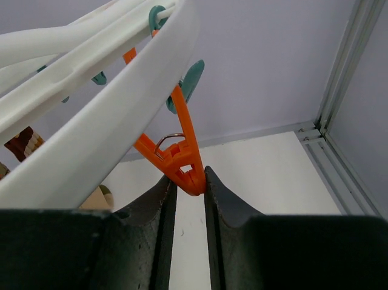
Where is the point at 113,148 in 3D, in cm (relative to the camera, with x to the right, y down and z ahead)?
(-2.6, 0.1, 7.6)

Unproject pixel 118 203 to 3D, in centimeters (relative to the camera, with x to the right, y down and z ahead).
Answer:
(-16.2, 12.5, 49.8)

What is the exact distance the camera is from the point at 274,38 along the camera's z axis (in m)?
0.434

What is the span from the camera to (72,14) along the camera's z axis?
365 millimetres

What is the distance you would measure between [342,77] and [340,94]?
42 millimetres

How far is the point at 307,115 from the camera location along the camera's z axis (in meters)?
0.589

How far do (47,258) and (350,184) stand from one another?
572 millimetres

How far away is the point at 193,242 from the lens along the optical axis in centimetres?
42.5

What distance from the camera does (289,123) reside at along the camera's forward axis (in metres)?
0.600

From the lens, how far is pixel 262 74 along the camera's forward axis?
0.486m

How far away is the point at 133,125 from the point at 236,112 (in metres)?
0.491

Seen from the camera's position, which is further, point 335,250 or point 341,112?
point 341,112

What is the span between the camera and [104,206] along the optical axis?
0.483 metres

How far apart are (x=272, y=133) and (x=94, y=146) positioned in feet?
1.828

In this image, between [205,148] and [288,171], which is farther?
[205,148]

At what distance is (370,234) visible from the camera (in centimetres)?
3.2

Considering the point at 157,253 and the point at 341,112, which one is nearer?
the point at 157,253
